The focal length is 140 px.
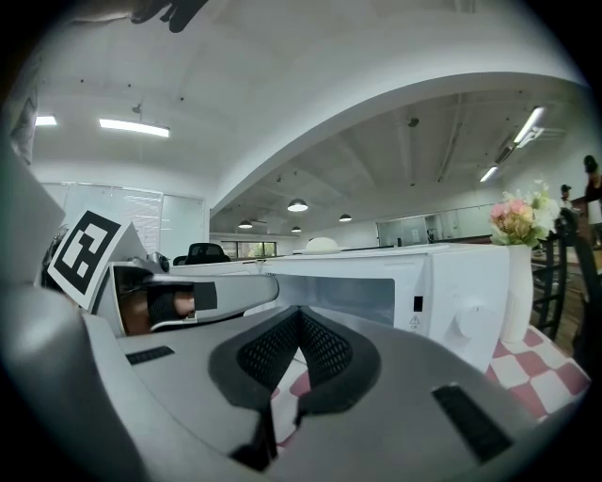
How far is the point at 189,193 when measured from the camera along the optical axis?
2.501 m

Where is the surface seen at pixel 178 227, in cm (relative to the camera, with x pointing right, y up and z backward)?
(-257.0, 24.0, -235.7)

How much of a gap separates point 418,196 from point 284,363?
5.495m

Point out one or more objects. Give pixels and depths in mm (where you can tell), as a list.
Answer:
- dial [463, 321]
- small warning-triangle sticker [415, 320]: 146 mm

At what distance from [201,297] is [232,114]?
3.044 meters

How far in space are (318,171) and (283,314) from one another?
4.011m

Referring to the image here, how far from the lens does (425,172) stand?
10.360 ft

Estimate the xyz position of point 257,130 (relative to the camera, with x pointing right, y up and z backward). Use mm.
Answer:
(-709, 1676, -1818)

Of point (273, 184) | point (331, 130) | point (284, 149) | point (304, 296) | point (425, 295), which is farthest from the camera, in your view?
point (273, 184)

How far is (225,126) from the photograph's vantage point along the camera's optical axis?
6.653 feet

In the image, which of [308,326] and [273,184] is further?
[273,184]

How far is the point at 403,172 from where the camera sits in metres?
3.378

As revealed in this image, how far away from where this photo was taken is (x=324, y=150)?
9.414 ft

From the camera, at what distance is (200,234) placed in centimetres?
267.8

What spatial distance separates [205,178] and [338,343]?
149.91 inches

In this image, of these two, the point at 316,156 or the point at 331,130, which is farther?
the point at 316,156

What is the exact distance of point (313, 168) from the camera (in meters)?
3.502

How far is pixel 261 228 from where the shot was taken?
17.893 feet
